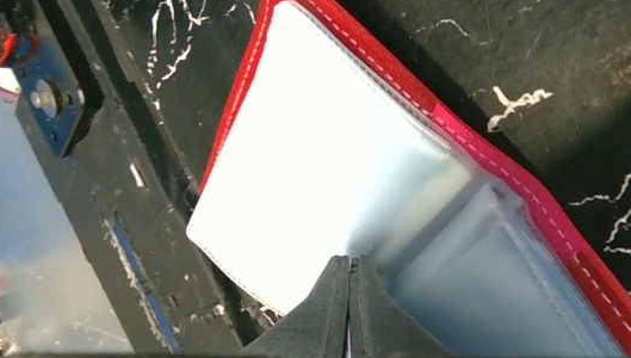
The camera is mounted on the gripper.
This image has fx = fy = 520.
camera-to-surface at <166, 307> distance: 27.1 centimetres.
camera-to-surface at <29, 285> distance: 46.1 centimetres.
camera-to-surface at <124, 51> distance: 22.2 centimetres.
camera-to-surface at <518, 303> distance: 11.1 centimetres.
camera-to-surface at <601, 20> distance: 9.1 centimetres.
